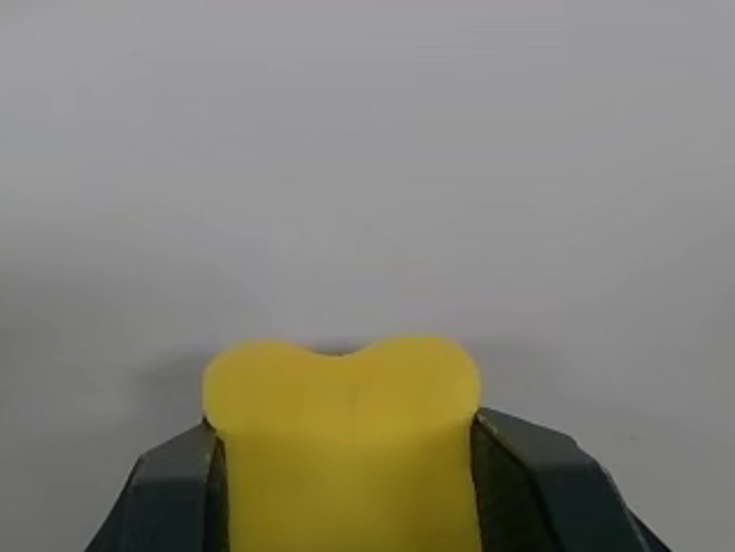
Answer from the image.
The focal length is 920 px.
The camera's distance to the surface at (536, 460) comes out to 3 inches.
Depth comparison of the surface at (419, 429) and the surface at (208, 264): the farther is the surface at (208, 264).
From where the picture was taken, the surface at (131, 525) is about 3 inches away.
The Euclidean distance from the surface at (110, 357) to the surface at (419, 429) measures 2 inches.
